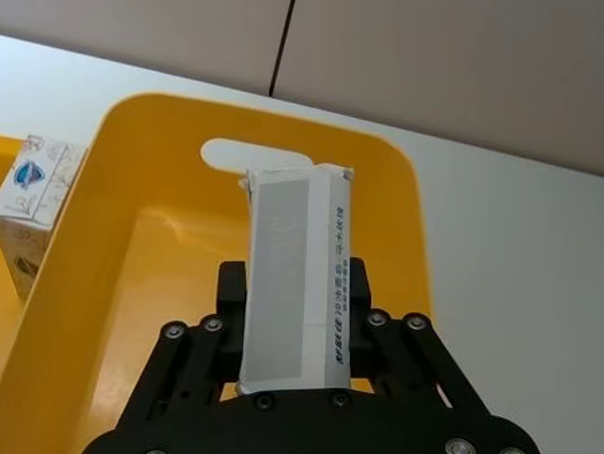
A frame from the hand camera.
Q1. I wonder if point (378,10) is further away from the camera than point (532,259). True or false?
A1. False.

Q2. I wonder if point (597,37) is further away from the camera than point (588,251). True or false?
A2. False.

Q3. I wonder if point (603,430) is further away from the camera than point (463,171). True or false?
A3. False.

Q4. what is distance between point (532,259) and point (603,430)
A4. Going straight from point (532,259) to point (603,430) covers 5.9 inches.

